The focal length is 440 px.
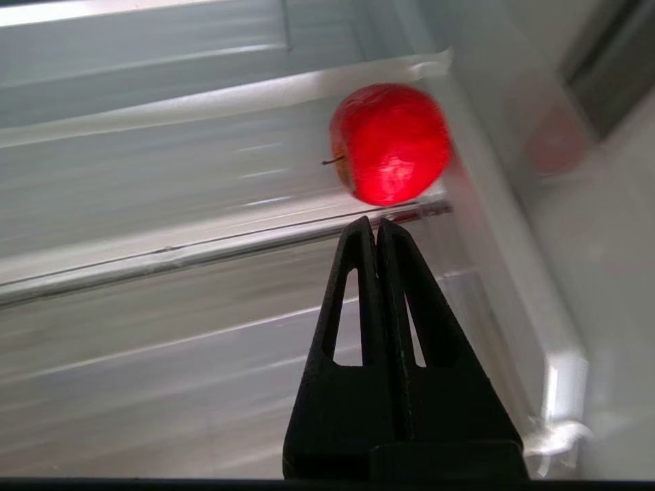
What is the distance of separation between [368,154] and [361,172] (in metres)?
0.012

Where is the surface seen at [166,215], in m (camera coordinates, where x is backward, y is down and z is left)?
(-0.318, -0.022, 0.115)

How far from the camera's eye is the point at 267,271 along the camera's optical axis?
0.371 meters

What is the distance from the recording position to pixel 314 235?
37.5cm

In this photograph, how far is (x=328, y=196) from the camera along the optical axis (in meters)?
0.330

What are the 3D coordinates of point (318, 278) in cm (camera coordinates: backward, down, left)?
(-37.0, 2.7, 0.7)

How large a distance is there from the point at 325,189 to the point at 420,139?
81 mm

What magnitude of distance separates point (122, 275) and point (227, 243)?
9.0 cm

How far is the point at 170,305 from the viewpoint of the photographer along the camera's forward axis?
0.359 metres

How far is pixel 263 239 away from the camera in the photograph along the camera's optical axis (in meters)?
0.367

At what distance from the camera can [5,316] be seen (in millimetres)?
350

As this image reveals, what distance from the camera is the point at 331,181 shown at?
0.327m

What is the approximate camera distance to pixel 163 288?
0.362 metres

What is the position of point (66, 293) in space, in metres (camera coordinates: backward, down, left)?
(-0.358, 0.039, 0.211)

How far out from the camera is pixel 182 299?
0.361m
